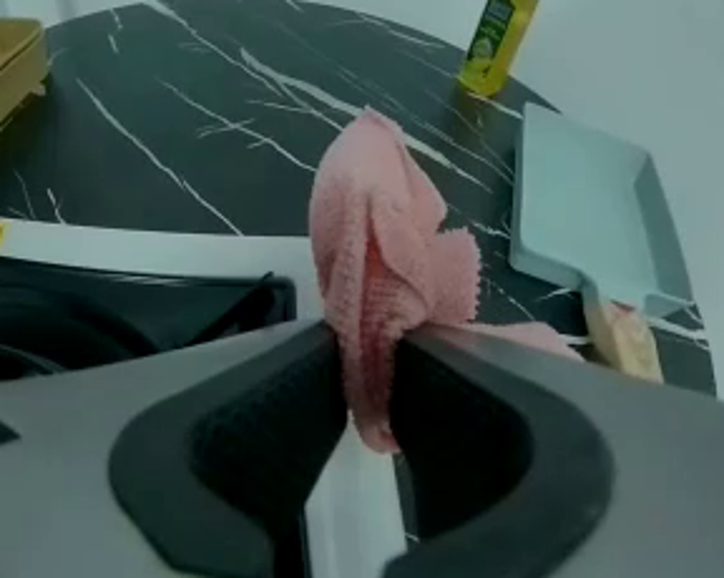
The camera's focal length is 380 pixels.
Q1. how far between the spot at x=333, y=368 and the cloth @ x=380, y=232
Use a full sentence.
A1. The spot at x=333, y=368 and the cloth @ x=380, y=232 sit about 0.040 m from each other.

